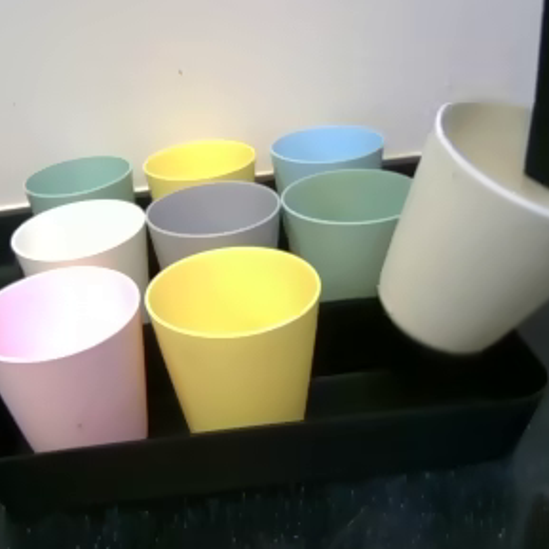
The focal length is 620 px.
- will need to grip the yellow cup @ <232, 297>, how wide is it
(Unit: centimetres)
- 6.2 centimetres.
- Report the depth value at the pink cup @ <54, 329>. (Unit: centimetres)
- 29.9 centimetres.
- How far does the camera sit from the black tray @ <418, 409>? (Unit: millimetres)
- 252 millimetres.
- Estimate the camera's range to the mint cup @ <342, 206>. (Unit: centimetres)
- 35.7 centimetres.
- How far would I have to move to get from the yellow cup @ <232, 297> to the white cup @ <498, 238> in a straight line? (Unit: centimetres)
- 12.6 centimetres.
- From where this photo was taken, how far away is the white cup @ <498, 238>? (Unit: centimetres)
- 19.9 centimetres.
